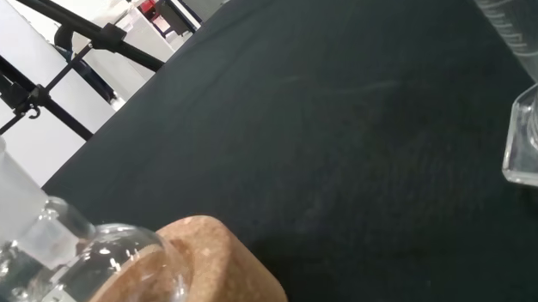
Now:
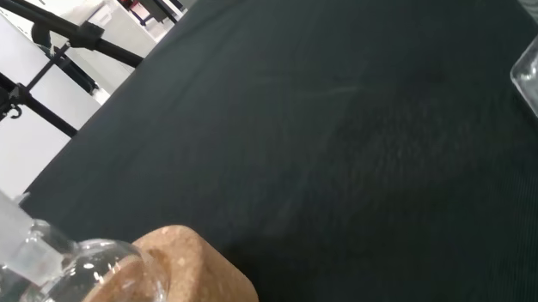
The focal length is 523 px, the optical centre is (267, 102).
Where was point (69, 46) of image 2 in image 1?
[90, 48]
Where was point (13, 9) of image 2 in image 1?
[37, 8]
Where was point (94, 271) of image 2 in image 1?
[111, 257]
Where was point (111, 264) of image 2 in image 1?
[129, 251]
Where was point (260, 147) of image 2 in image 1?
[288, 143]
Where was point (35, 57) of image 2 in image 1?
[56, 61]
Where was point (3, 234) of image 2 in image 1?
[15, 209]
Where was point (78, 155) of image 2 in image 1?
[94, 155]
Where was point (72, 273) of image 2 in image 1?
[87, 257]
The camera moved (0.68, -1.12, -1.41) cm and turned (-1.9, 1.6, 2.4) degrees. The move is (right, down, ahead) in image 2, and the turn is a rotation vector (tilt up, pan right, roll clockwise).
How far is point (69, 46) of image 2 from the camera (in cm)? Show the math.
In image 1: (90, 48)
Lens distortion: small
Corrected for the turn = (90, 48) rotated by (1.9, -1.6, -2.4) degrees = (70, 38)
Shift in y = 38 - 46 = -8 px, too small to triangulate
Depth by eye: about 76.9 cm
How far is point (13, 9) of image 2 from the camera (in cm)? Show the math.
In image 1: (37, 8)
Lens distortion: small
Corrected for the turn = (37, 8) rotated by (1.9, -1.6, -2.4) degrees = (14, -1)
Shift in y = -1 - 9 = -10 px
Pixels from centre = -1 - 102 = -103 px
Depth = (focal length * move down - pixels from centre * move ahead) / shift = (523 * (-1.12) - (-103) * (-1.41)) / (-10) = (-585.76 - 145.23) / (-10) = -730.99 / (-10) = 73.1 cm
